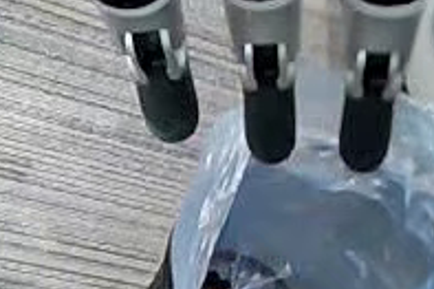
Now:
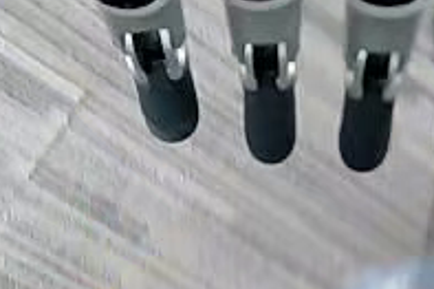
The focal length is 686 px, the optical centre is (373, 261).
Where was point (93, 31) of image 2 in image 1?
out of view
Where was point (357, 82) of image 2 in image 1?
on the gripper
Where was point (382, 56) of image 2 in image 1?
on the gripper
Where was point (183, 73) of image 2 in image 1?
on the gripper
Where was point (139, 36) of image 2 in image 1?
on the gripper
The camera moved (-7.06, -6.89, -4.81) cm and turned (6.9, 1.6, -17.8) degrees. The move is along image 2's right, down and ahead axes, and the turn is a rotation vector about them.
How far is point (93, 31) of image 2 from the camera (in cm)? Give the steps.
Same point in image 1: out of view, so can't triangulate
Depth ≈ 63.8 cm
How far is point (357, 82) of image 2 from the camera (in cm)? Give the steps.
Same point in image 1: it moves with the camera, so can't triangulate
Depth ≈ 15.9 cm
